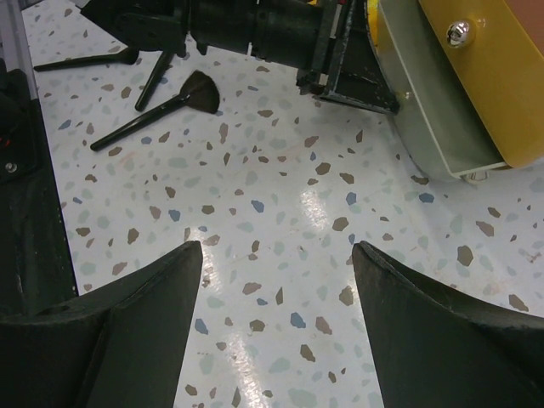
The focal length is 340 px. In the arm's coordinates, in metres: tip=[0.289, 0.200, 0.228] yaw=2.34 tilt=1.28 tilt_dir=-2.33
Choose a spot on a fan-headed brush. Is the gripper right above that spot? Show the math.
Fan-headed brush: at (153, 116)
Spot straight below the gripper: (306, 305)
Error right in the picture: about -0.198 m
Error up in the picture: about 0.250 m
Picture right, in the arm's axes = (cos(yaw), sin(yaw)) = (cos(2.34), sin(2.34)) = (-0.696, 0.718)
Picture up, in the arm's axes = (-sin(yaw), cos(yaw)) = (-0.718, -0.696)
Move = error right * picture right + error up * picture up = -0.198 * (-0.696, 0.718) + 0.250 * (-0.718, -0.696) = (-0.042, -0.316) m
New position = tip + move = (0.289, 0.200) + (-0.042, -0.316) = (0.247, -0.116) m
Length of the move = sqrt((-0.042)^2 + (-0.316)^2) = 0.319 m
Lined up (within 0.02 m)? 0.319 >= 0.02, so no
